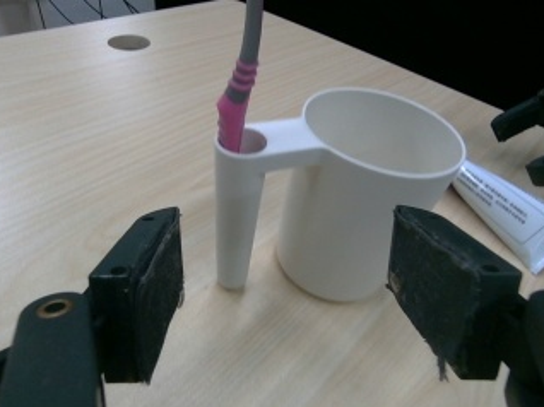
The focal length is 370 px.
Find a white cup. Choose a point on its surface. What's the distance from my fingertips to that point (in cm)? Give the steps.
Where the fingertips would meet: pixel (292, 226), depth: about 11.2 cm
White cup: pixel (368, 190), depth: about 15.3 cm
Ahead = object depth - fingertip depth = 15.3 - 11.2 = 4.1 cm
Right of the fingertips: about 3.6 cm
Down from the fingertips: about -1.2 cm
Total distance = sqrt(ahead^2 + right^2 + down^2) = sqrt(4.1^2 + 3.6^2 + (-1.2)^2) = 5.6 cm
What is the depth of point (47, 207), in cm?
23.9
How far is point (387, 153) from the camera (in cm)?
20.8
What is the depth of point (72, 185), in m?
0.26
